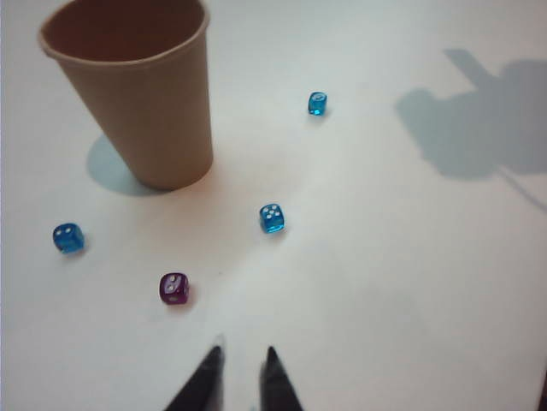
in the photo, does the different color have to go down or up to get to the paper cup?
up
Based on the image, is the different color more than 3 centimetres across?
no
